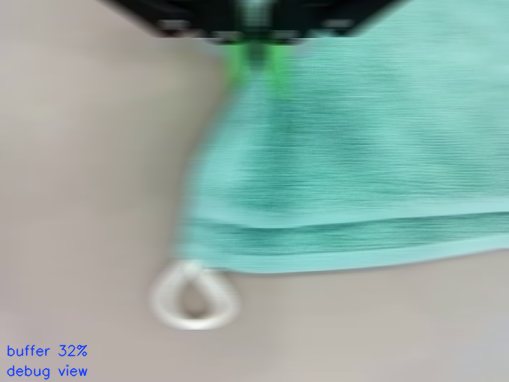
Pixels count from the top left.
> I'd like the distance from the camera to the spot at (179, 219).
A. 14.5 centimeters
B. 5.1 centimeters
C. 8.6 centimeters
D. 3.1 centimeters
A
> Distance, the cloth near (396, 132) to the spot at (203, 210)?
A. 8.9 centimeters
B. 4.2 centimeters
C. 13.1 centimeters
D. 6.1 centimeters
A
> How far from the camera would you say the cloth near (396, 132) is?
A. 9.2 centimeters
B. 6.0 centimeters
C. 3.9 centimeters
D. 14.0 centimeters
D
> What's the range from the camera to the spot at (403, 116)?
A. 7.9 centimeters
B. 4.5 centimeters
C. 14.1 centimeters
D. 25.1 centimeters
C
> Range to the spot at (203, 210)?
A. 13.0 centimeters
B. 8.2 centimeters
A
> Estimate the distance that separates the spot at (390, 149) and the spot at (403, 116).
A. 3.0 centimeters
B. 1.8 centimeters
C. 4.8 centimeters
B
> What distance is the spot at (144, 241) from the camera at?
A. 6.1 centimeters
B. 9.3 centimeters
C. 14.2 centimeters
C
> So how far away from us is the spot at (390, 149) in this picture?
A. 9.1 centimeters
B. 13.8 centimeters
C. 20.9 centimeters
B
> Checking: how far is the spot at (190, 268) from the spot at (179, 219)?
2.2 centimeters
